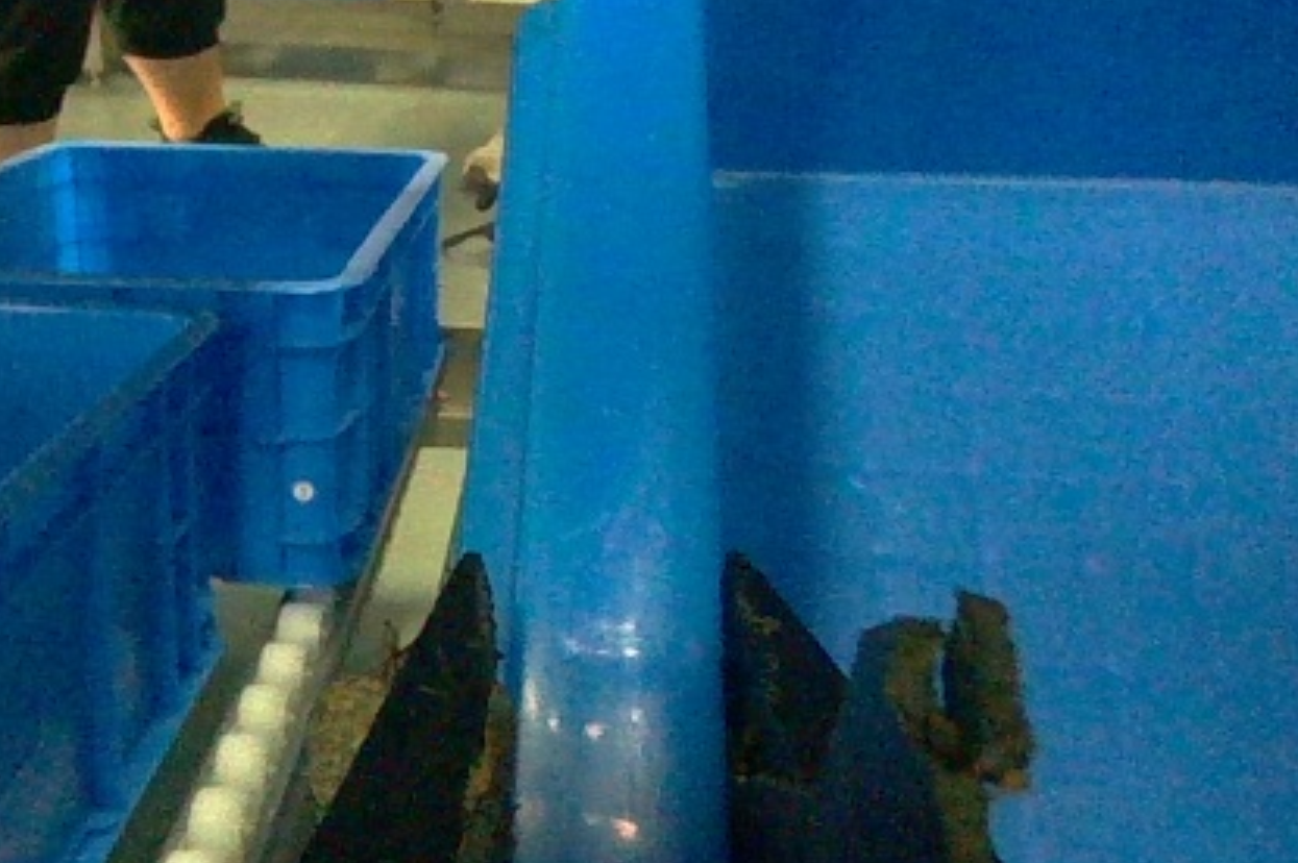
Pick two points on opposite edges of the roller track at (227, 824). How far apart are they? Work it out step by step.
Physical size ≈ 3.4 cm
Edges: (189, 806), (266, 842)
Size in the image = sqrt((266 - 189)^2 + (842 - 806)^2) = 85 px
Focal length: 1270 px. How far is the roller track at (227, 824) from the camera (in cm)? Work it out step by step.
Distance from the camera = focal length * physical size / size in the image = 1270 * 3.4 / 85 = 50.8 cm
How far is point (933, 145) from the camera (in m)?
0.306
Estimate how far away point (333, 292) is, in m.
0.622
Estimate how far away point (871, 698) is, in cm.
7.1
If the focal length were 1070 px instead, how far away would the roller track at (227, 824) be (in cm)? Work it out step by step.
Distance from the camera = focal length * physical size / size in the image = 1070 * 3.4 / 85 = 42.8 cm
